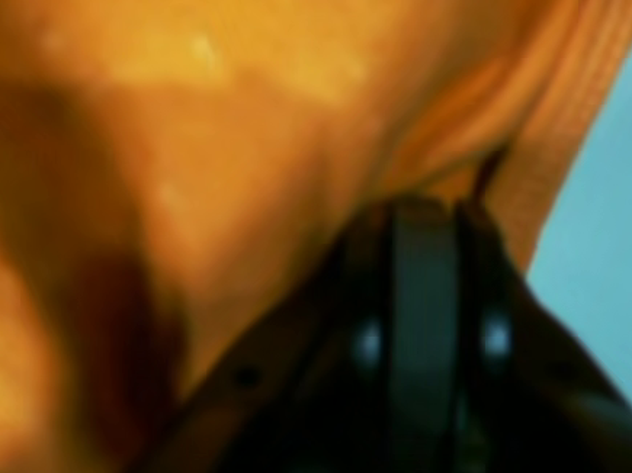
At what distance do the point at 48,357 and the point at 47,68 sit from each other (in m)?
0.044

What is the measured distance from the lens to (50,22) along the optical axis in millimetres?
129

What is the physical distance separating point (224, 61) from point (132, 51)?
0.014 m

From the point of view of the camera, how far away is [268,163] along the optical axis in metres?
0.129

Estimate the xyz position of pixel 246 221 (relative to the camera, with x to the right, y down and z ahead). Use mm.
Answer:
(-11, -2, 128)

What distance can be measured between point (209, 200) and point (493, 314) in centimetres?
5.6

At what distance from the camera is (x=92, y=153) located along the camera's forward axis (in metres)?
0.131

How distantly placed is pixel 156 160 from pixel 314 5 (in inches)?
1.37

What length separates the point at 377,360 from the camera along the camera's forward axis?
9.1cm

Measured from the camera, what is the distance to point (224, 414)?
3.19 inches

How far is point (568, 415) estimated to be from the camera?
7.5cm

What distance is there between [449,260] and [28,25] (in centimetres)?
7.7

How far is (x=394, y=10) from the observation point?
0.127 meters

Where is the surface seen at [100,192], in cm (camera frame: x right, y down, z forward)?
(-3.3, -0.7, 13.1)

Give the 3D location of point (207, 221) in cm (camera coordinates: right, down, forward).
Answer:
(-1.7, -0.2, 12.9)

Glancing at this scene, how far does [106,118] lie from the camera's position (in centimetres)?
13.1

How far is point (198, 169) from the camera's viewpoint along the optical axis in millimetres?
130
